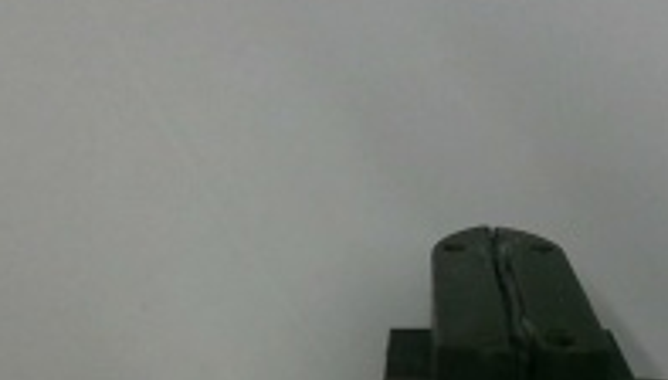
distance camera to the point at (276,245) (cm): 12
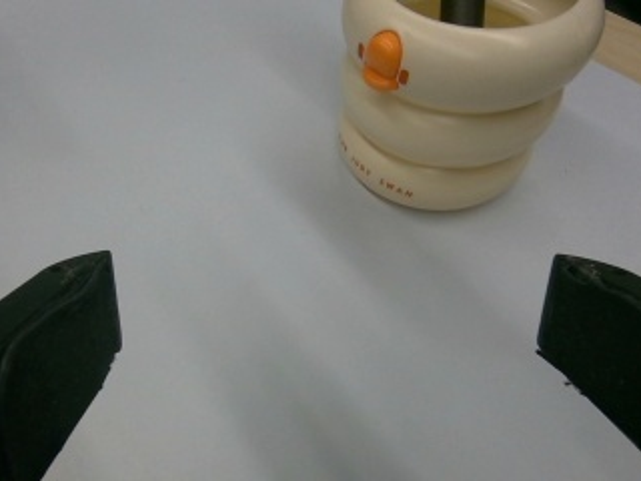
distance camera to the point at (195,233) (cm): 23
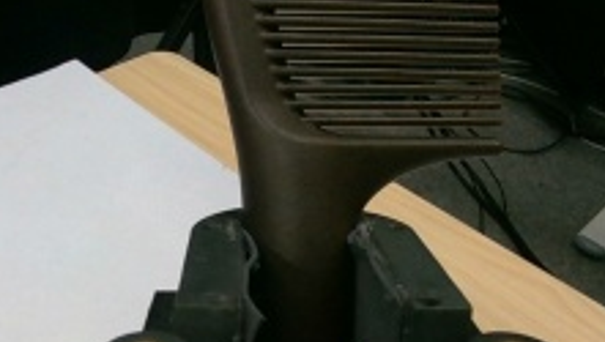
distance camera to the comb at pixel (368,23) (cm): 10
